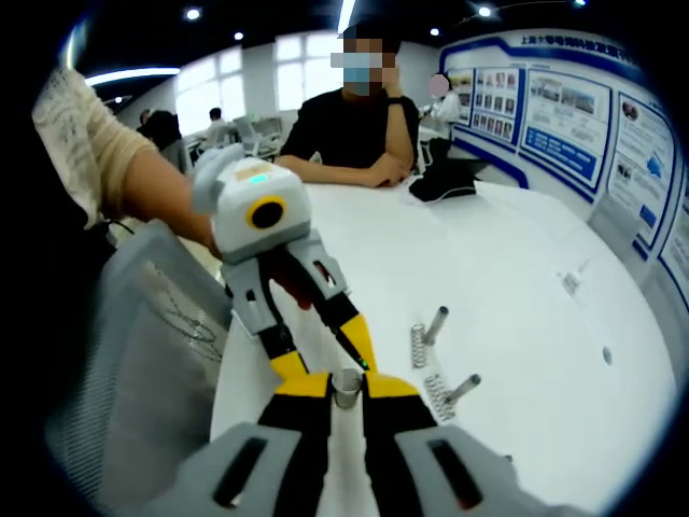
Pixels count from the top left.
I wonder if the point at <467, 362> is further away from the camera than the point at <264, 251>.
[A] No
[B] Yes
[B] Yes

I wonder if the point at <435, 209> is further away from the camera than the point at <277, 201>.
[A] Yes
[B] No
[A] Yes

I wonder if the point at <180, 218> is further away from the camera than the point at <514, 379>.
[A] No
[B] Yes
[B] Yes

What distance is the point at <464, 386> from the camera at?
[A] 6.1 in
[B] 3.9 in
[A] 6.1 in

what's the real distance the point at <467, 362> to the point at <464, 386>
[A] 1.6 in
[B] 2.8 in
[B] 2.8 in

